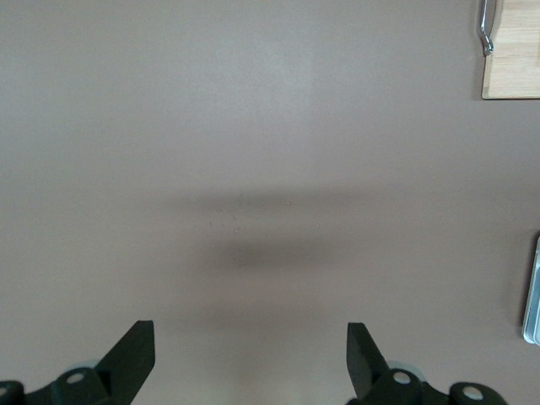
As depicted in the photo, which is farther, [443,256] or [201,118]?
[443,256]

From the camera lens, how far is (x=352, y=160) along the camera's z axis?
50.3 cm

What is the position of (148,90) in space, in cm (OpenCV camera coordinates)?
(-18.3, -16.9, 47.7)

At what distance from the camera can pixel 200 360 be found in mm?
585

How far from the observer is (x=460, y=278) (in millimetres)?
549

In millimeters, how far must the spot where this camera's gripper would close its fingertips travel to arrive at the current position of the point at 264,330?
435

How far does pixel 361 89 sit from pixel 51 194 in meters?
0.505

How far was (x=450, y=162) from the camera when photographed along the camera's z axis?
50.4cm

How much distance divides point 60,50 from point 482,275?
2.447 feet

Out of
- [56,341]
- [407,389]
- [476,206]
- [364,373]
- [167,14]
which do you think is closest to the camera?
[407,389]

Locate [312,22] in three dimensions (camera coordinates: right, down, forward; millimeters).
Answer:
(56, -259, 457)

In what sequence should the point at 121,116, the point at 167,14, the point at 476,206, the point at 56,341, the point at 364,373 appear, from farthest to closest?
the point at 56,341
the point at 476,206
the point at 121,116
the point at 167,14
the point at 364,373

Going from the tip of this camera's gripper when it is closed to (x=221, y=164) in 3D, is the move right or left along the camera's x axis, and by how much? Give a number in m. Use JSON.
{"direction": "left", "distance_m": 0.068}

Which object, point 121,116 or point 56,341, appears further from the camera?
point 56,341

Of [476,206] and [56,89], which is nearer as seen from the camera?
[56,89]

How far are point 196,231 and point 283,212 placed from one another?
14.4cm

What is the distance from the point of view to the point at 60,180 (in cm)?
50.8

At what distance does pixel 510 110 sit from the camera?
1.596 ft

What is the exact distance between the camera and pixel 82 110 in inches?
19.02

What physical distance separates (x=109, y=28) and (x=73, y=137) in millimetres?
168

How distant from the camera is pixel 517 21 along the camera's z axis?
1.495ft

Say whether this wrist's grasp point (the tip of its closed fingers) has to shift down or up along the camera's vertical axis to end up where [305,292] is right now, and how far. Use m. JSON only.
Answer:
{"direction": "down", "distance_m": 0.084}

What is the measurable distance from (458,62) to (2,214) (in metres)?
0.740

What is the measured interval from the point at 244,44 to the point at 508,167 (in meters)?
0.445

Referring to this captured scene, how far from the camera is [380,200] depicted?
0.518 metres

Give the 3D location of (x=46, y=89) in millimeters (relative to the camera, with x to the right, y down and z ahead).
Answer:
(-332, -172, 476)

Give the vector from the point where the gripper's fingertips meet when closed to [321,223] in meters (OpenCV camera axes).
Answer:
(0.089, -0.035, 0.362)
